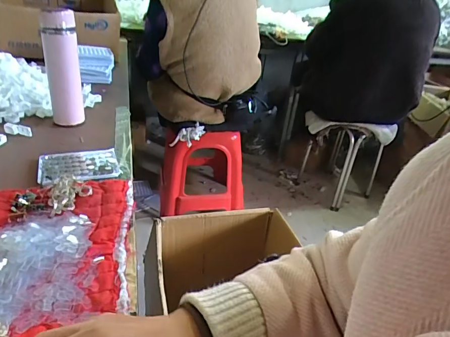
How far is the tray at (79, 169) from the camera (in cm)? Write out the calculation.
Edge pixels: (37, 171), (118, 163)
Physical span ≈ 14.5 cm
Span in the image = √((118 − 37)² + (171 − 163)²) = 81 px
Focal length ≈ 350 px
Depth = focal length × physical span ÷ span in the image = 350 × 14.5 ÷ 81 = 62.7 cm
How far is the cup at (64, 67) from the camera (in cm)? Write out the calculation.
Edge pixels: (56, 8), (68, 126)
Physical span ≈ 25.0 cm
Span in the image = √((68 − 56)² + (126 − 8)²) = 119 px
Depth = focal length × physical span ÷ span in the image = 350 × 25.0 ÷ 119 = 73.5 cm
